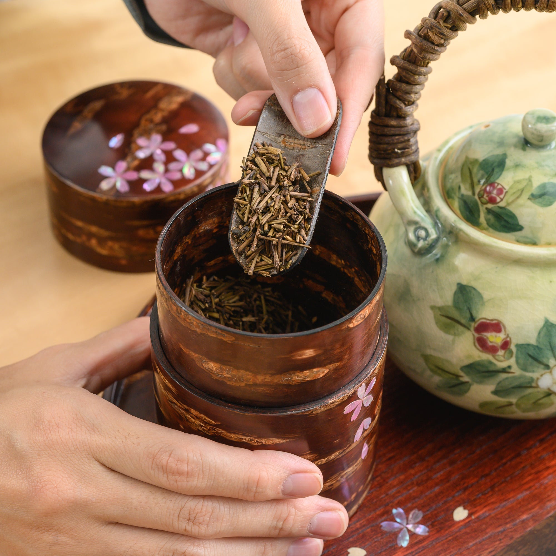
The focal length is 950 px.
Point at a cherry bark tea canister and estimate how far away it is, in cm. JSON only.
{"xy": [288, 427], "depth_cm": 27.5}
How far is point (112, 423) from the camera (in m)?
0.293
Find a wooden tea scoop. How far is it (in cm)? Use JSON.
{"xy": [273, 201], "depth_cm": 30.6}
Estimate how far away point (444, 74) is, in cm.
53.9
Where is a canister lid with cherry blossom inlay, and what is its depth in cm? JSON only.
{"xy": [129, 168], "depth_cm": 40.8}
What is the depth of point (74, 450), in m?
0.293
